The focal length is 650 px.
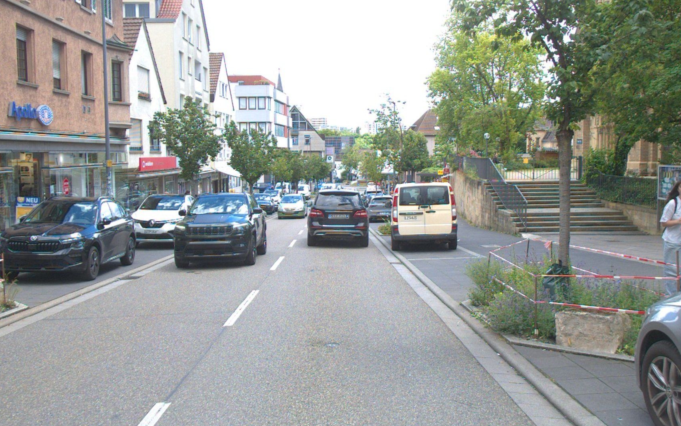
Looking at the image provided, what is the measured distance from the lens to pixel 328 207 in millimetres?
19198

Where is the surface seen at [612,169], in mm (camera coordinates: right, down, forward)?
(10978, -1690, 25980)

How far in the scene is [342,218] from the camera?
755 inches

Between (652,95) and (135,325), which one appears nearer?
(135,325)

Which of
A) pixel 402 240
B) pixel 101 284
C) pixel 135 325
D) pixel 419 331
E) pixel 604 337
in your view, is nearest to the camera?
pixel 604 337

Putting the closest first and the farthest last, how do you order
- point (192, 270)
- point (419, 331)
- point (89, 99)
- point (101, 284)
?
point (419, 331) → point (101, 284) → point (192, 270) → point (89, 99)

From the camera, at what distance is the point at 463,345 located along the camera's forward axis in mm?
6959

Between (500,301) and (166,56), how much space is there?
125ft

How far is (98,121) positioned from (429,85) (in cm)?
3141

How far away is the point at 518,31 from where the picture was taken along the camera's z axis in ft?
25.8

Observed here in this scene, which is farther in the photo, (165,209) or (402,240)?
(165,209)

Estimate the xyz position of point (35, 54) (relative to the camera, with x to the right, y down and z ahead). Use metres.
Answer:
(-9.38, -4.65, 19.95)

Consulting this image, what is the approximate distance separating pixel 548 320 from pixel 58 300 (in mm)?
7514

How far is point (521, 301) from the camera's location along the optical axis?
7.38m

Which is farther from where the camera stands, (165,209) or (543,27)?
(165,209)

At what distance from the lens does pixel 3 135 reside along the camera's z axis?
57.2 ft

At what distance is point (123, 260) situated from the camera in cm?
1512

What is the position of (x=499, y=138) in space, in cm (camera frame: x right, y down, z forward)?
(1231, -550, 4978)

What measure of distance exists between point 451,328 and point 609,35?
3.70 meters

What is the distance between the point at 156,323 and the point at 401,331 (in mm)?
3116

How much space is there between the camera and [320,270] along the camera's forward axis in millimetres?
13594

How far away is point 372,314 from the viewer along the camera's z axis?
28.5 ft

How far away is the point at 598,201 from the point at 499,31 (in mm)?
19668
